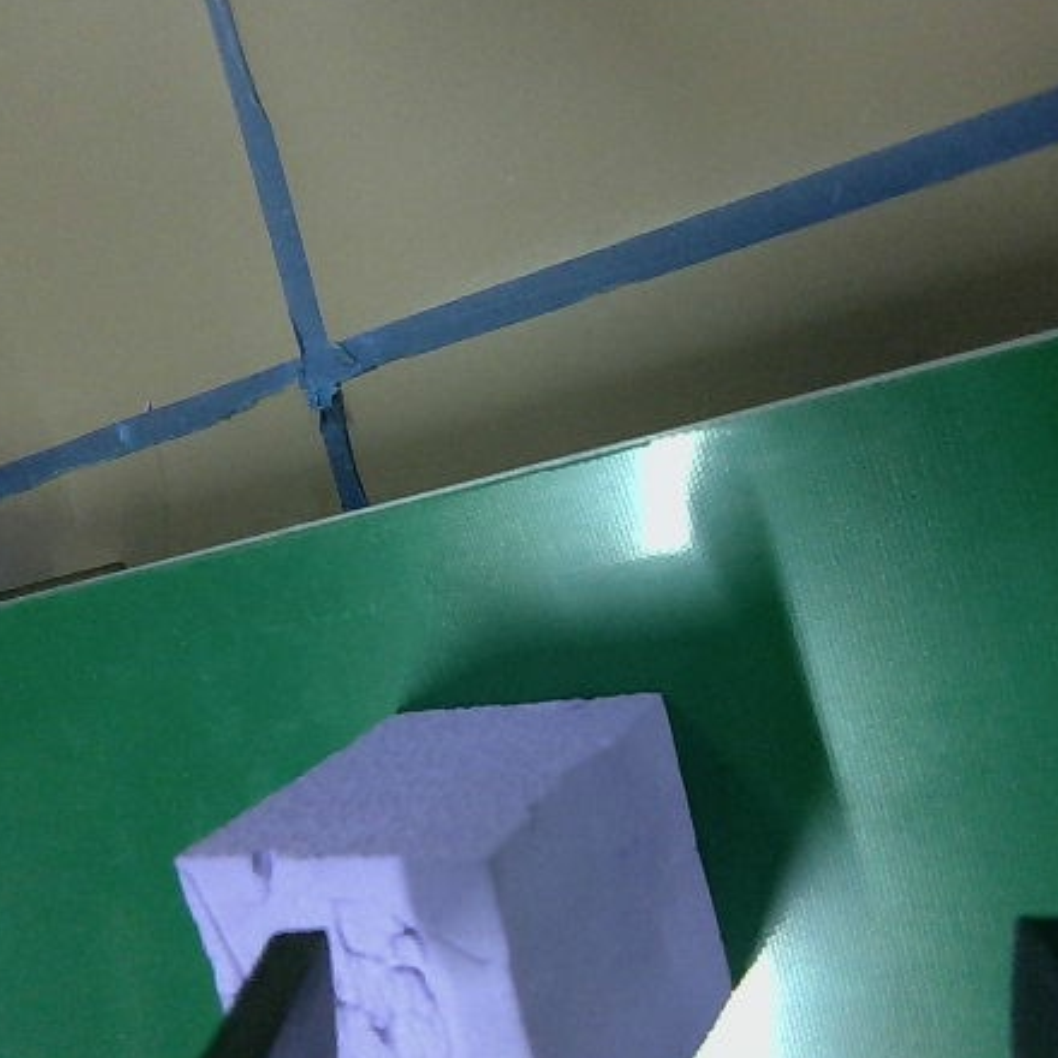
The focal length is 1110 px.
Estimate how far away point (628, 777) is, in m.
0.182
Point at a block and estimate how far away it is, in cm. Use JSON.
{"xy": [494, 859], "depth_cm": 15.0}
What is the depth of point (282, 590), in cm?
22.9
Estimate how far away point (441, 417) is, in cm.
29.0
